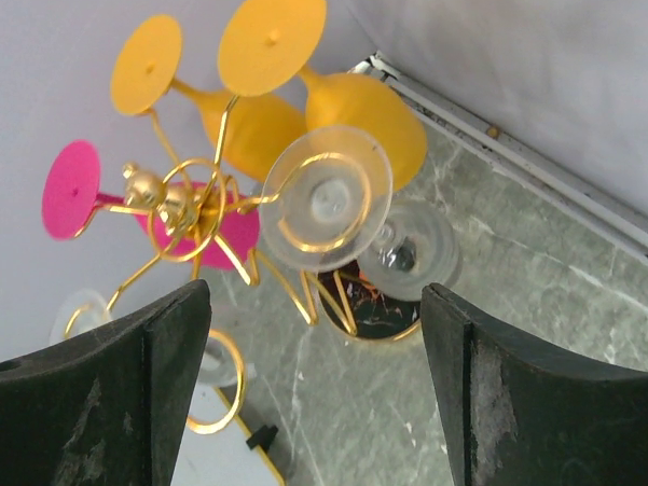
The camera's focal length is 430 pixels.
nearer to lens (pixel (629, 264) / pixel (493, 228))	pixel (629, 264)
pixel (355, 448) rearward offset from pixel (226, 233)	82 mm
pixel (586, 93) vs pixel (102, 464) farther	pixel (586, 93)
